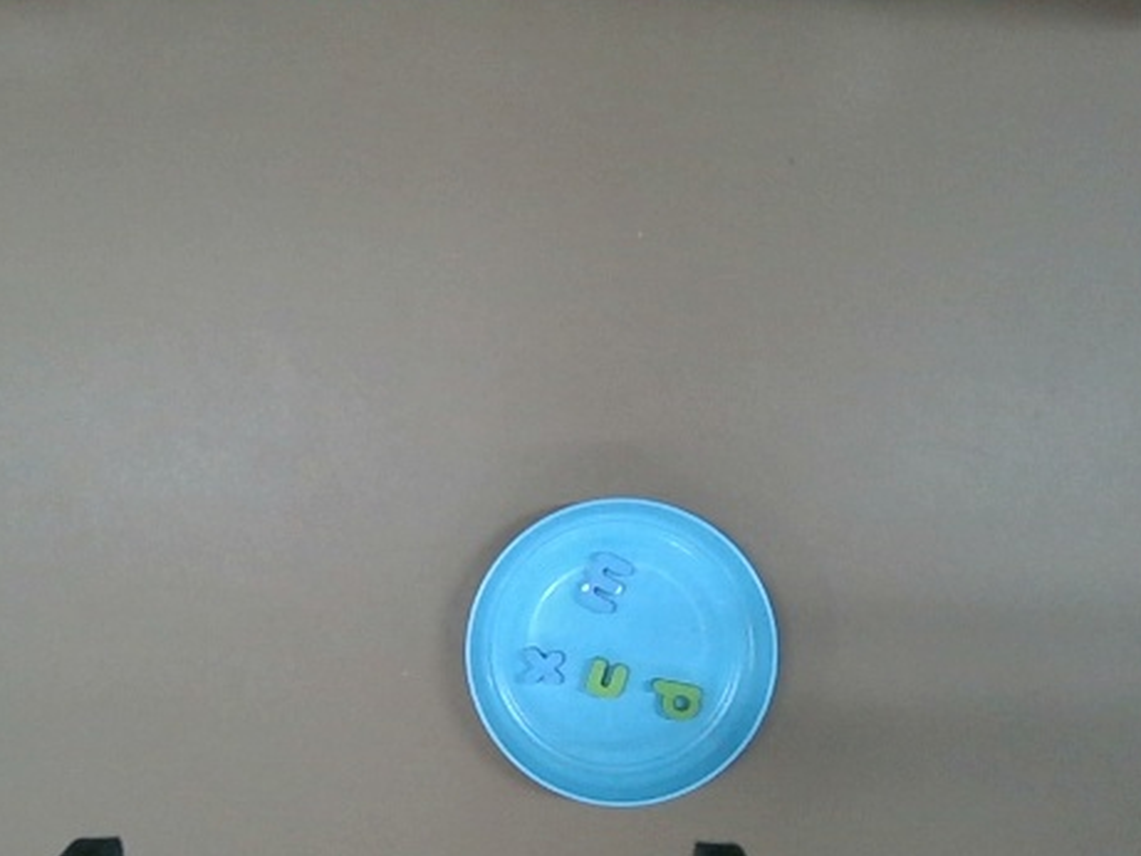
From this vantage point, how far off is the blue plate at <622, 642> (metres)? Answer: about 0.639 m
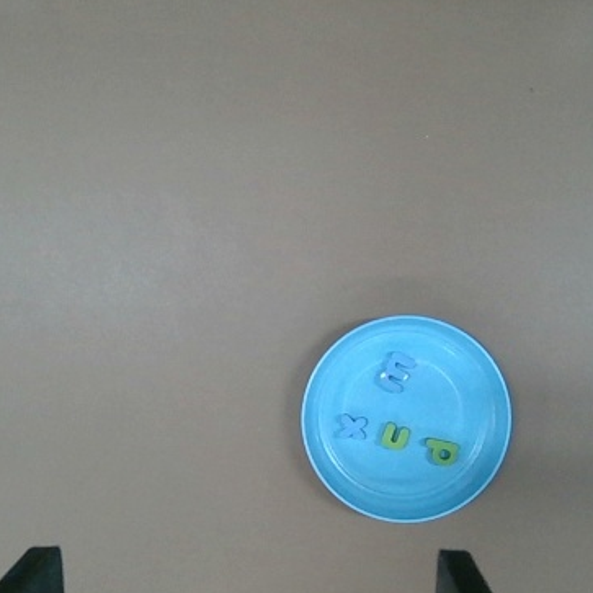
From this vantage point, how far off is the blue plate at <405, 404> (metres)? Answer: about 0.627 m
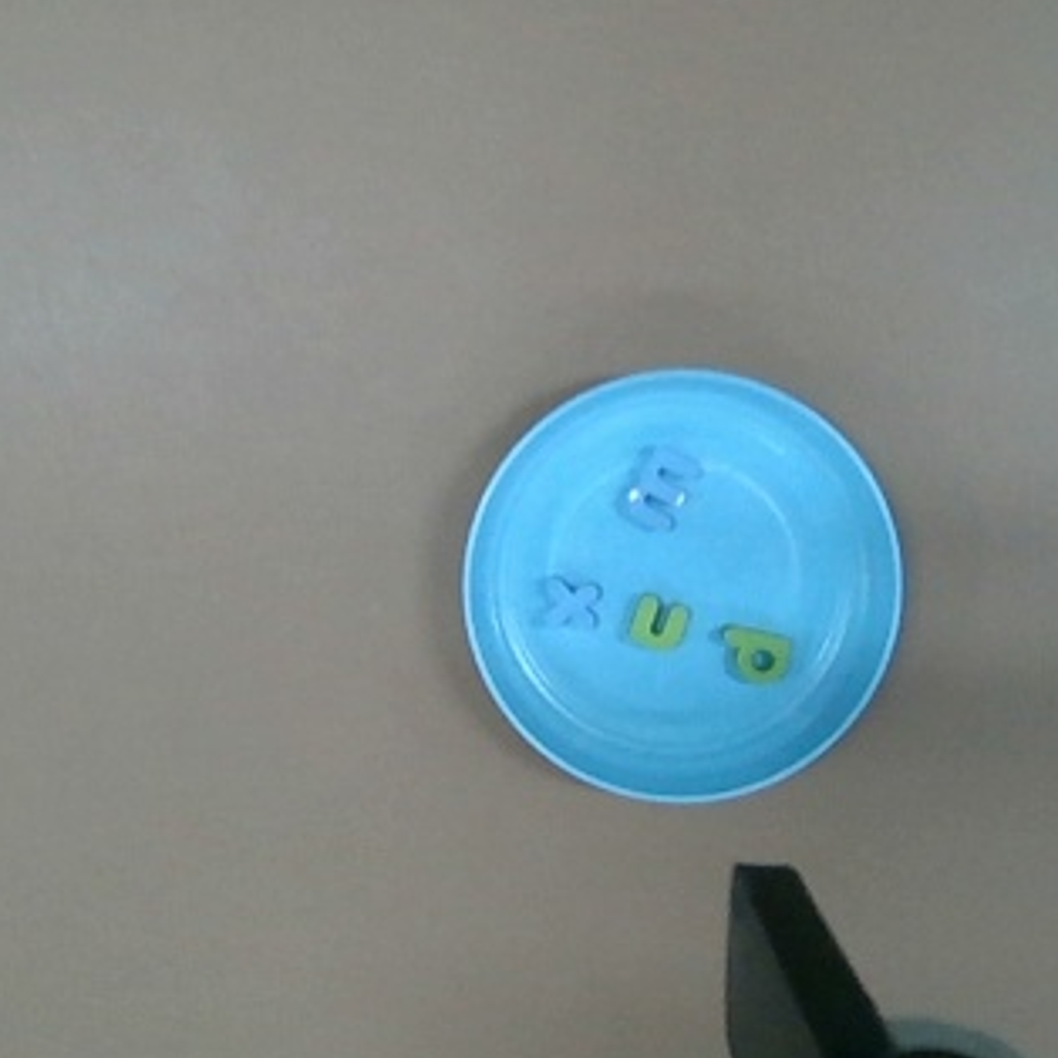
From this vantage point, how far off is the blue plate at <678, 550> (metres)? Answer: about 0.619 m
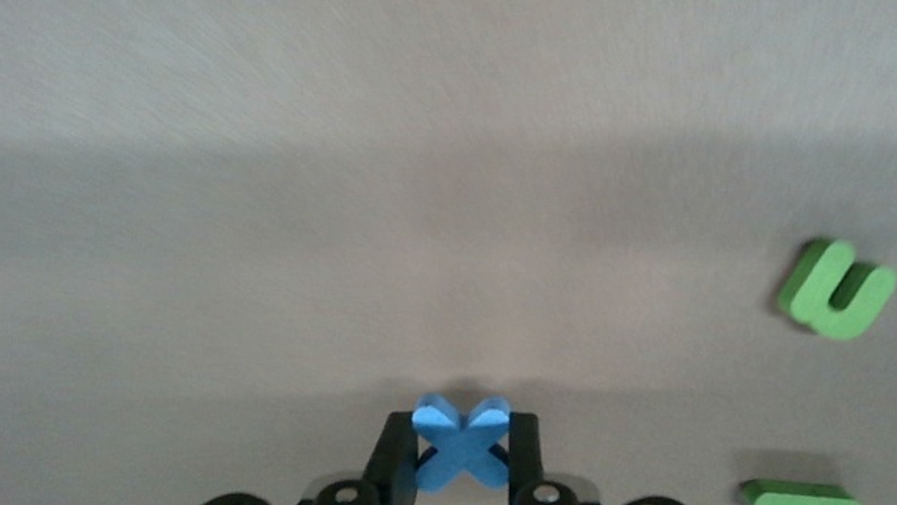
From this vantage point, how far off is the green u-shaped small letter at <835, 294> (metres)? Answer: about 0.170 m
